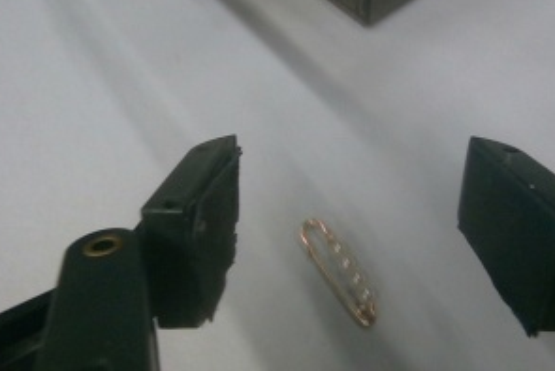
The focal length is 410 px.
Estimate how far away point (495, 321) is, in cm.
12.4
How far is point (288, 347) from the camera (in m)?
0.124
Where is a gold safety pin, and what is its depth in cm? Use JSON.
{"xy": [341, 272], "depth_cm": 13.5}
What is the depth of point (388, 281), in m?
0.133
